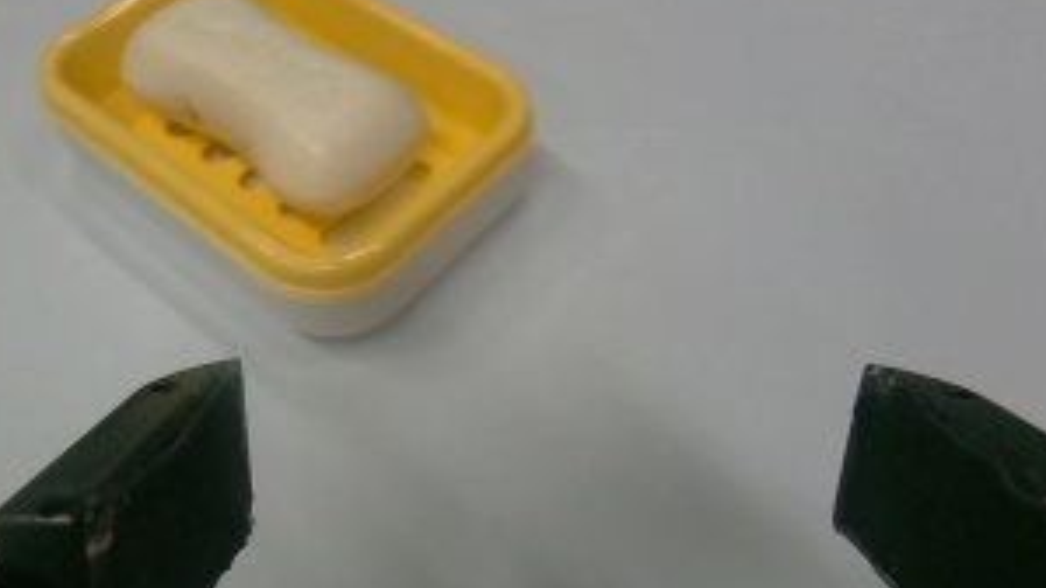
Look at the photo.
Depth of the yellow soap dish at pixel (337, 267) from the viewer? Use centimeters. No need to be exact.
18

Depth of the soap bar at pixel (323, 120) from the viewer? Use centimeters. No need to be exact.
20

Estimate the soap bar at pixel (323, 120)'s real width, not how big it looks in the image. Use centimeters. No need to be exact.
4

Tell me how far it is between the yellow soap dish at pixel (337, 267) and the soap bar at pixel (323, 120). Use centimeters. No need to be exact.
5

